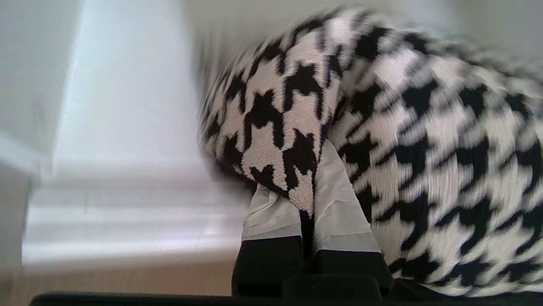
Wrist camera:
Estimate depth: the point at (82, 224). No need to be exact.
About 34 cm.
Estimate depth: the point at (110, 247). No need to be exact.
About 35 cm.
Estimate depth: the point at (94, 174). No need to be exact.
About 36 cm.
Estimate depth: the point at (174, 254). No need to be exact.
About 36 cm.
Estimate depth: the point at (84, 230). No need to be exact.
About 34 cm.
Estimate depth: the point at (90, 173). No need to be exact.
About 36 cm.
